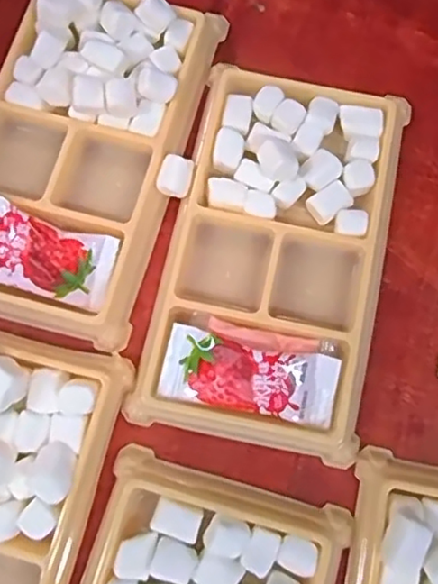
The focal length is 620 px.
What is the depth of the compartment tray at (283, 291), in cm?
22.1
